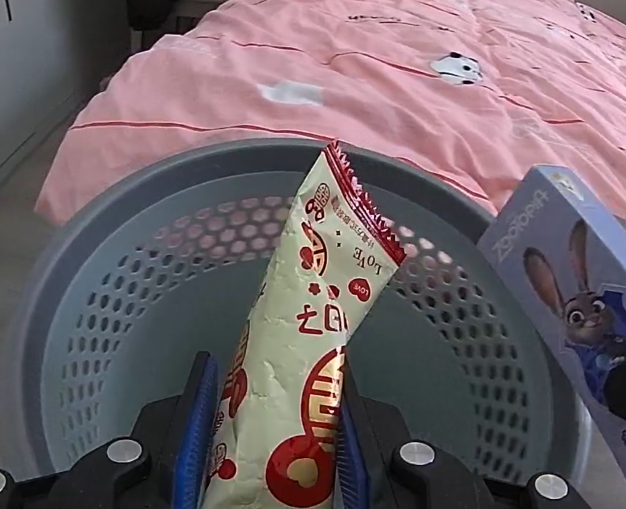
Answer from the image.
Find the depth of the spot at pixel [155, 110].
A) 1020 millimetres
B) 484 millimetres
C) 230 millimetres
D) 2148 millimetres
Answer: B
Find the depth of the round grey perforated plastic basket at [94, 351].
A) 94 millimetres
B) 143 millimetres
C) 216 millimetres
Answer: C
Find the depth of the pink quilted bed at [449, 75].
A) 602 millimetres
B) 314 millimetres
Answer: A
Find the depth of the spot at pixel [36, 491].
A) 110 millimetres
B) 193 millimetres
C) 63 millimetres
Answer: C
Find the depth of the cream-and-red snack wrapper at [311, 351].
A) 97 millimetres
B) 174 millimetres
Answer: A
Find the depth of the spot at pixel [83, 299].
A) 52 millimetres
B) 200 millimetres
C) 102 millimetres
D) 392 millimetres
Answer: B
